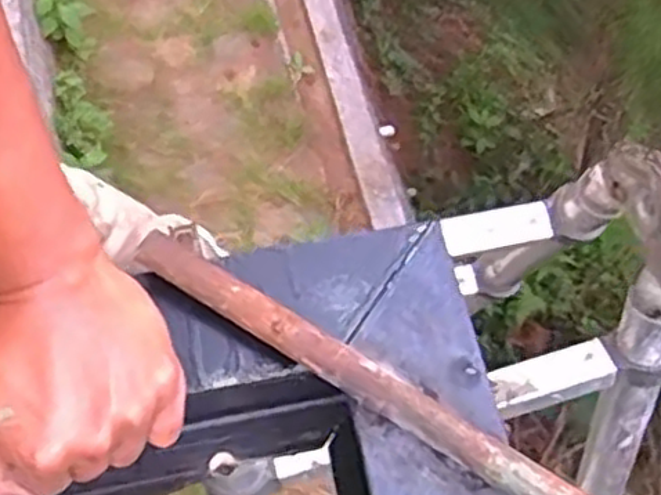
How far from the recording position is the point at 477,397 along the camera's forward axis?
1.546 ft

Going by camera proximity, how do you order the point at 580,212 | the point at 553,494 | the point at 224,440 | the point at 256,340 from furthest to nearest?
the point at 580,212 → the point at 224,440 → the point at 256,340 → the point at 553,494

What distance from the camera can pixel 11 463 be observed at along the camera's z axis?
42.9 centimetres

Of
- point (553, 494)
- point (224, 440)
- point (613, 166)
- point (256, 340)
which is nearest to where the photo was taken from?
point (553, 494)

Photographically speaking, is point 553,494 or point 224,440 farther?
point 224,440

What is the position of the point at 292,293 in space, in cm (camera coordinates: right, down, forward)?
(-2.1, 2.5, 49.5)

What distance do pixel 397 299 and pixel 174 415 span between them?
0.439 feet

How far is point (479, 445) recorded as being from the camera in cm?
43.8

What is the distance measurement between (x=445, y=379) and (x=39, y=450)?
0.203 m

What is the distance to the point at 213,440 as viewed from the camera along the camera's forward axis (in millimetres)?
596

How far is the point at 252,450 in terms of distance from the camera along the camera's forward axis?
1.961ft

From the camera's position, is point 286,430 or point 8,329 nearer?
point 8,329

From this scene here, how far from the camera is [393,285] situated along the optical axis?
49.9cm

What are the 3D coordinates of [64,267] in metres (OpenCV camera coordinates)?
(-0.129, 0.010, 0.438)

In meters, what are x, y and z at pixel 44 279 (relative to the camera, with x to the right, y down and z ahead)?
(-0.137, 0.016, 0.434)

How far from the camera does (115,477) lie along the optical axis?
23.15 inches

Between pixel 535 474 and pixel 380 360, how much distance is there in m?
0.098

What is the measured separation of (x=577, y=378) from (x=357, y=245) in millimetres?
409

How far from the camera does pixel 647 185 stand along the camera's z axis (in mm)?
766

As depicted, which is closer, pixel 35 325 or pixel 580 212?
pixel 35 325

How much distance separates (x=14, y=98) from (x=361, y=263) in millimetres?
206

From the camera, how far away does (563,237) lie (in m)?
0.926

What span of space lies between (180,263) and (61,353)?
77 mm
